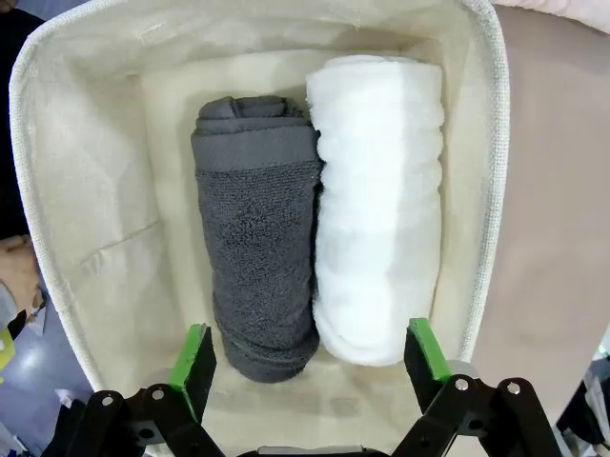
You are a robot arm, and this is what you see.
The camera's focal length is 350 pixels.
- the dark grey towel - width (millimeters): 70
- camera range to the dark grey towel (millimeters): 203
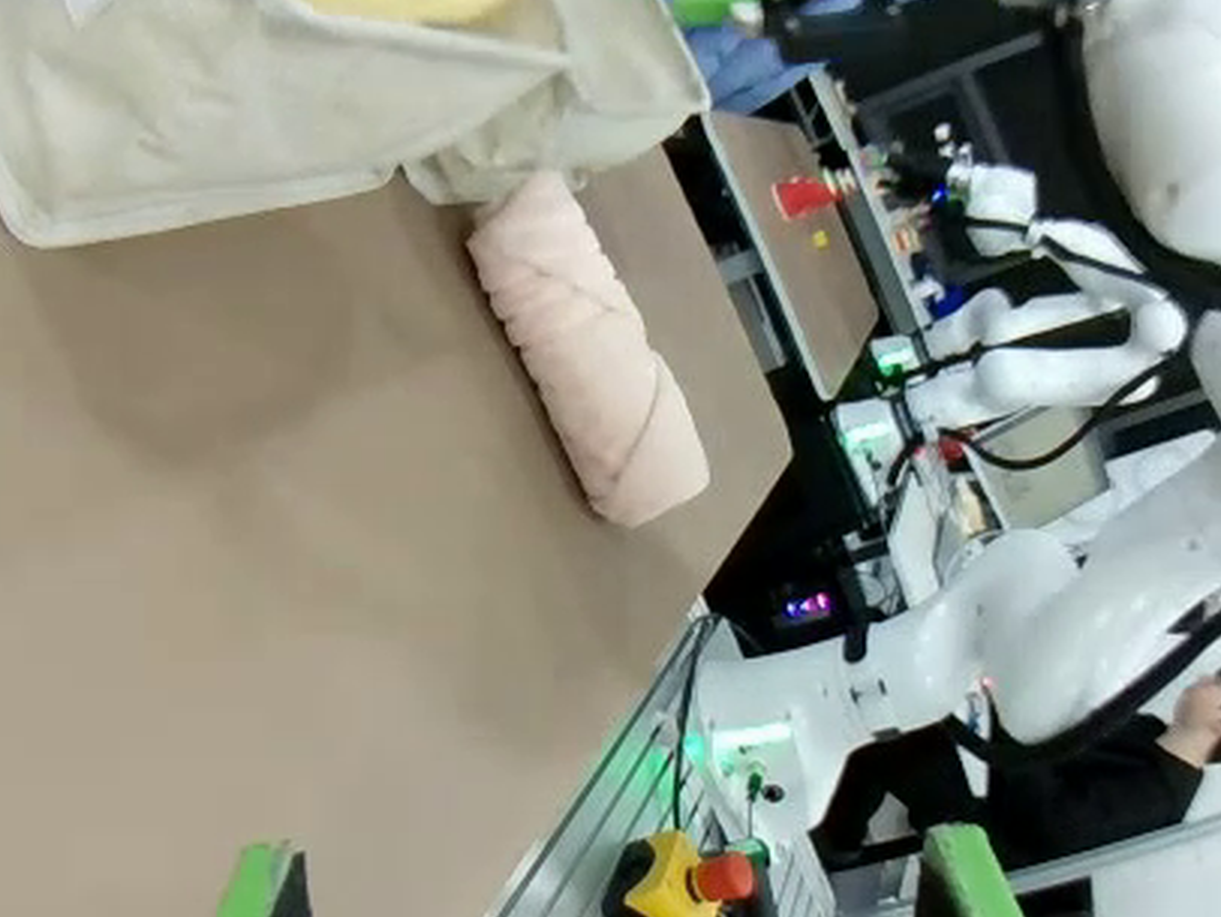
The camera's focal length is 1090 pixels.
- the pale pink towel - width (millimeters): 75
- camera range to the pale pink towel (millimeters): 624
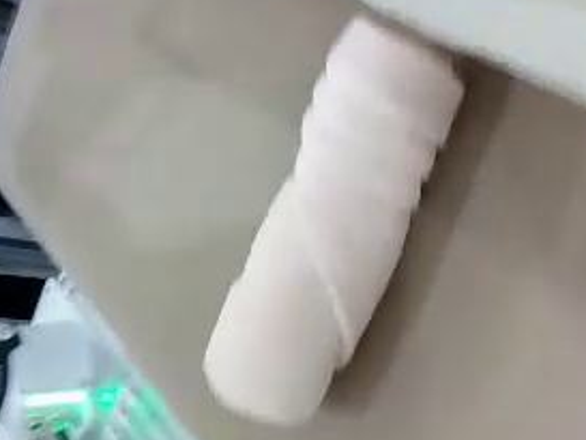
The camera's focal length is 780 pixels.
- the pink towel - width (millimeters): 71
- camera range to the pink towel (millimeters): 380
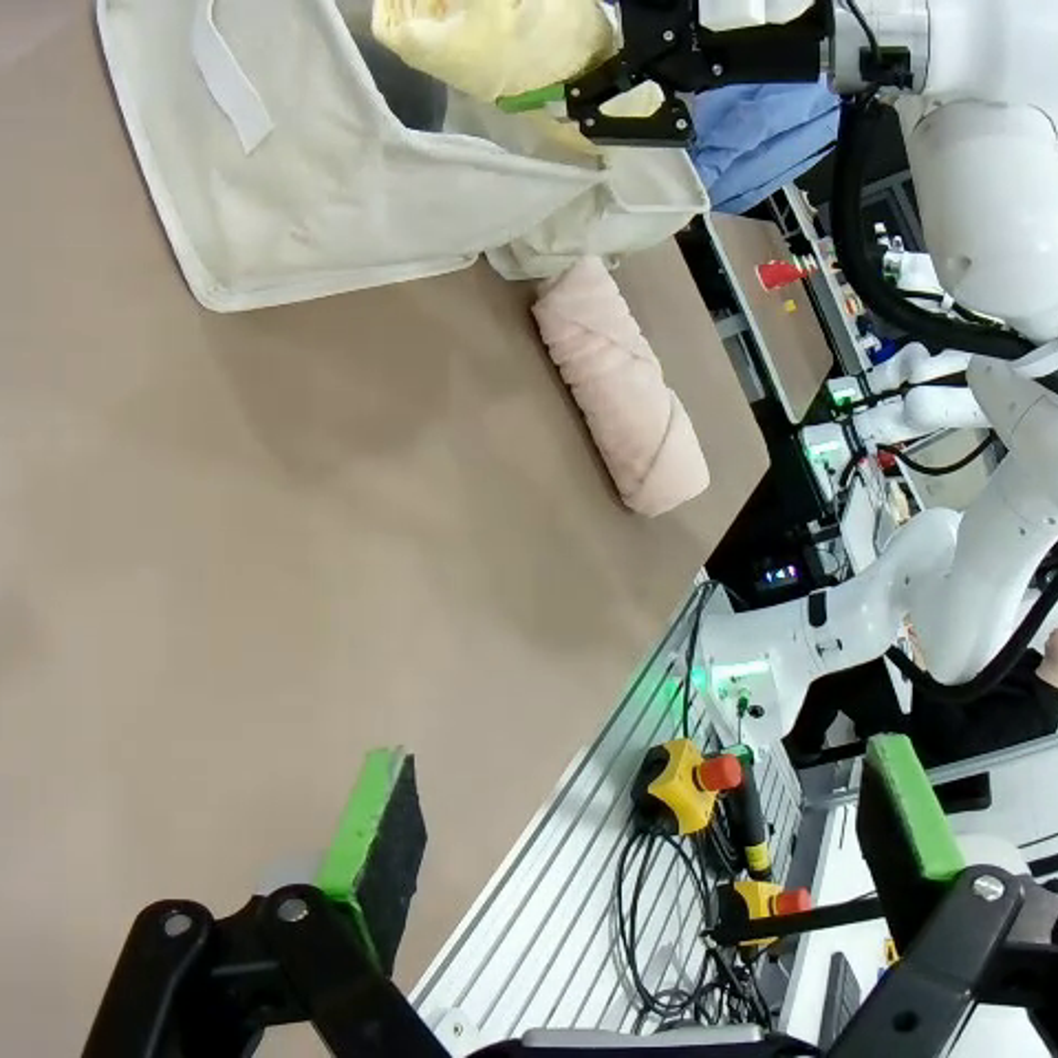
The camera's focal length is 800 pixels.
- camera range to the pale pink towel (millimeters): 625
